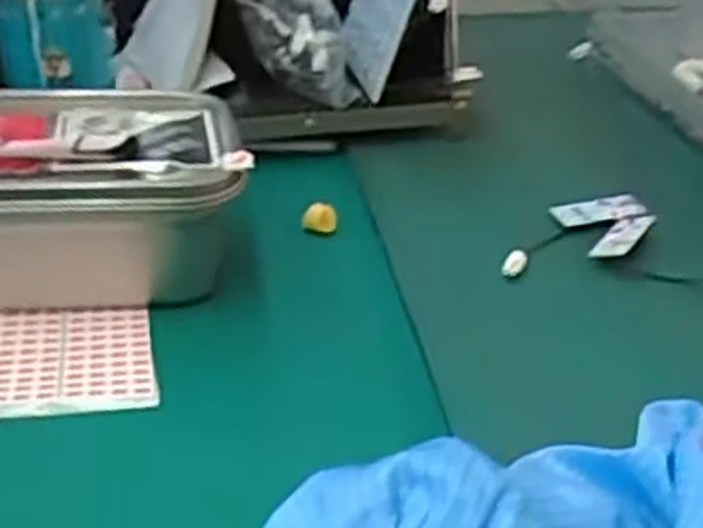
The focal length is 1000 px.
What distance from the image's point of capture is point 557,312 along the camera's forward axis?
65.3cm

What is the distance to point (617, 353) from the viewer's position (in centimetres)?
64.7

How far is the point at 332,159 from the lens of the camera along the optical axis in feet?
2.768

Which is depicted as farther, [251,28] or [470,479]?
[251,28]

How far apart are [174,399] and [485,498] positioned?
333mm

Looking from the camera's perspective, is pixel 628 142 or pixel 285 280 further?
pixel 628 142

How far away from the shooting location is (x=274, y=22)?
86.4 centimetres

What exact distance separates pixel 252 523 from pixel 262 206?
288 millimetres

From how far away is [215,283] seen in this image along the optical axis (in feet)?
2.097

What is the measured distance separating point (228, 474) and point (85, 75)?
401 millimetres

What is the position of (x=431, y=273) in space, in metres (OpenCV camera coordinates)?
(0.056, 0.007, 0.709)

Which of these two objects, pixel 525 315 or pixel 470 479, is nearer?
pixel 470 479

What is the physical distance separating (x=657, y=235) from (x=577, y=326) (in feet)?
0.305

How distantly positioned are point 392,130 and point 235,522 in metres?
0.434

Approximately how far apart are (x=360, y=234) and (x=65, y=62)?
26.5 cm

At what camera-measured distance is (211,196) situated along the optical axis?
1.892 ft

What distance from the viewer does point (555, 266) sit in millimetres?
676

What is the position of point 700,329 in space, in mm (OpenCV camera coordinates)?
(220, 42, 633)

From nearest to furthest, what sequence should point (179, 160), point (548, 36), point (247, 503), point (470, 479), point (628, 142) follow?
point (470, 479), point (247, 503), point (179, 160), point (628, 142), point (548, 36)

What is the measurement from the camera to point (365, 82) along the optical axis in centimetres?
87.2

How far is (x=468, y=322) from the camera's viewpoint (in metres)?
0.661

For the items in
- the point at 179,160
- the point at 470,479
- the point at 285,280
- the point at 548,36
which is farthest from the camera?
the point at 548,36

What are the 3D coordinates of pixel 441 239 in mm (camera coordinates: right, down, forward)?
(66, -18, 738)
